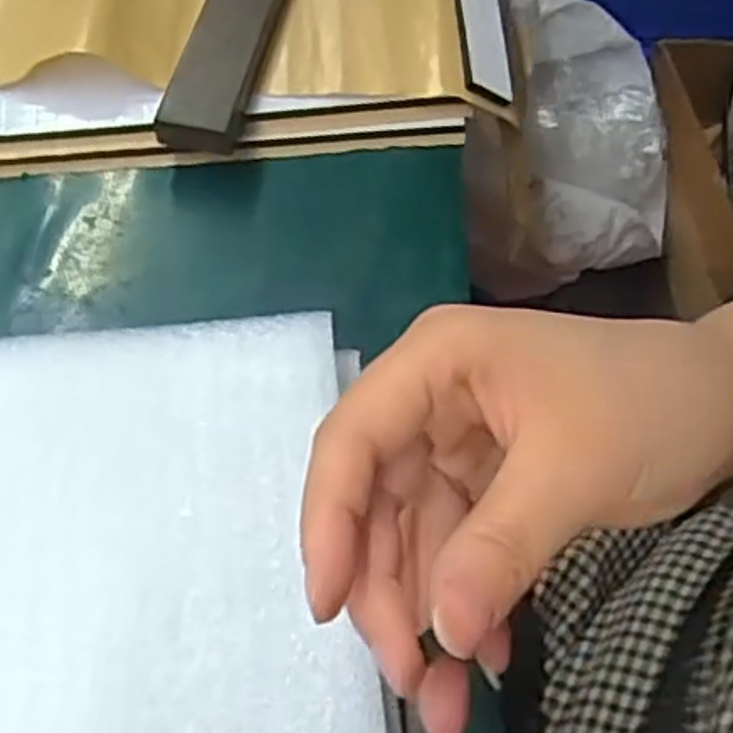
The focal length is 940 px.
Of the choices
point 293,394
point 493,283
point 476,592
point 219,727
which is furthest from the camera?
point 493,283

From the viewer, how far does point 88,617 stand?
0.853ft

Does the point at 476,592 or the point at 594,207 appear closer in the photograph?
the point at 476,592

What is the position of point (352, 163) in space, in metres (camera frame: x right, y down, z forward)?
(-0.006, -0.086, 0.391)

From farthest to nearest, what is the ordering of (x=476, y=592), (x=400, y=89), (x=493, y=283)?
(x=493, y=283) > (x=400, y=89) > (x=476, y=592)

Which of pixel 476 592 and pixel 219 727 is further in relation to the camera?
pixel 219 727

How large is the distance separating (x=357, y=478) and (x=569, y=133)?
0.739m

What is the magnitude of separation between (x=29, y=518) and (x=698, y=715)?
216 millimetres

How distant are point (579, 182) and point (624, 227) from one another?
61 millimetres

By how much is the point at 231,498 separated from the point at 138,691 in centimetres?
5.3

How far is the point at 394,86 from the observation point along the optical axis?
395 mm

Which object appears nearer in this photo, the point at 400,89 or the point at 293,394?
the point at 293,394

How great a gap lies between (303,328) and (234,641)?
9.5 centimetres

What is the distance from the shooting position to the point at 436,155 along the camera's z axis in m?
0.397

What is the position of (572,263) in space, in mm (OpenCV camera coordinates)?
(189, -98, 867)

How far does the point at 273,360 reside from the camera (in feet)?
0.980

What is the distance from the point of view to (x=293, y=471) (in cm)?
27.8

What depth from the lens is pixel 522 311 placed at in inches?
9.64

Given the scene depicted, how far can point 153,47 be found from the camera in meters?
0.383

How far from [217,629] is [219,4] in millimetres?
268

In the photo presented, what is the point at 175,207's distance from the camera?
375 mm

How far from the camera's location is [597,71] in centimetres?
96.1

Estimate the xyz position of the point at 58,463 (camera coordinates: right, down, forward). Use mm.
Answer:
(-88, 26, 276)
